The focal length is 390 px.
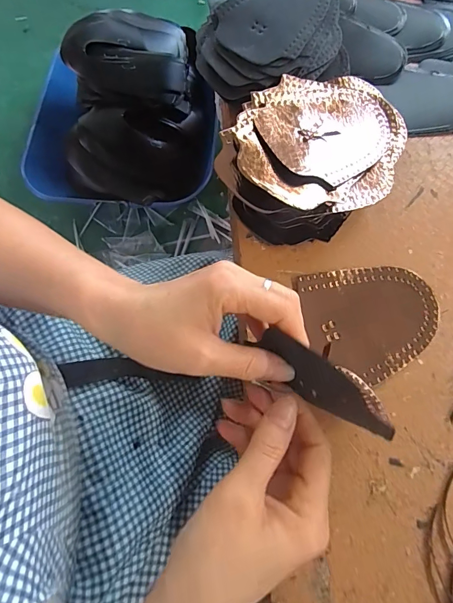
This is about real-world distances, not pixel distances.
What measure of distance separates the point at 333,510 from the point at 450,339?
16.6cm

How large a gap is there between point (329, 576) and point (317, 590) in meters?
0.011

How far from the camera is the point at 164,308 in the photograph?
25.2cm

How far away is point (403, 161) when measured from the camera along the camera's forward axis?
0.368m

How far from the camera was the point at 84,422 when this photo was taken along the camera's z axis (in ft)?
1.232

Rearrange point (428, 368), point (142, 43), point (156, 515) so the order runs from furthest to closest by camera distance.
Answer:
point (142, 43), point (156, 515), point (428, 368)

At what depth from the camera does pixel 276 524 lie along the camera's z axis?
0.241 m

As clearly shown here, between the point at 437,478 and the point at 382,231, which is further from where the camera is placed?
the point at 382,231

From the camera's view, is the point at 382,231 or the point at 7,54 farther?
the point at 7,54

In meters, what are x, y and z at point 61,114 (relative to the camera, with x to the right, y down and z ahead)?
(-0.456, -0.522, 0.999)

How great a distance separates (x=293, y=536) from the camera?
23.7 cm

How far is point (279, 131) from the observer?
0.979ft

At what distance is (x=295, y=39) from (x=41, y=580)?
449mm

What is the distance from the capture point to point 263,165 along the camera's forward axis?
292mm

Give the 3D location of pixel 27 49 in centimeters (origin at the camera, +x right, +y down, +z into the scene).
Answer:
(-69.3, -88.3, 121.6)

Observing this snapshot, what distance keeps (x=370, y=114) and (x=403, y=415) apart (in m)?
0.267

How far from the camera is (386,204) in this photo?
0.360 metres

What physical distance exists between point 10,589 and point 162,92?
3.002ft

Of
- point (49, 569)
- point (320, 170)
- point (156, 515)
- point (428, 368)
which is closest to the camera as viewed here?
point (49, 569)

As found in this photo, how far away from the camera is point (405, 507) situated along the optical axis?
32.2 centimetres

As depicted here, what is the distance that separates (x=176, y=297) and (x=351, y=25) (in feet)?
1.293

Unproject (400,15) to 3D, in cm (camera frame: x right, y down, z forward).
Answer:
(20.9, -34.2, 38.9)

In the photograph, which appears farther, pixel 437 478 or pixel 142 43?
pixel 142 43
